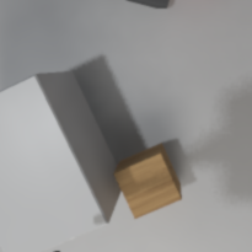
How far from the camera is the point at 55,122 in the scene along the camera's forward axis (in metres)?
0.18

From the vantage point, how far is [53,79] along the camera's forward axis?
200 mm

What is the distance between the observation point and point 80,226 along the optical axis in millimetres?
187

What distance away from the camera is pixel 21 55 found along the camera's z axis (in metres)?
0.25

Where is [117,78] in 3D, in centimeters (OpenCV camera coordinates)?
(-0.5, -3.0, 24.1)

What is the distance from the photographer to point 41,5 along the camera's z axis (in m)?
0.24

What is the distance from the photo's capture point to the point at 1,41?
0.806 ft

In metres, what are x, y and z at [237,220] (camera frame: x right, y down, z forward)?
(0.071, 0.060, 0.247)

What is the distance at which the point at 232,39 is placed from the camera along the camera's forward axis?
0.23 metres

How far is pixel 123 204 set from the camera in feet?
0.83

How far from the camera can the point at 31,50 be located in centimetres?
24.5
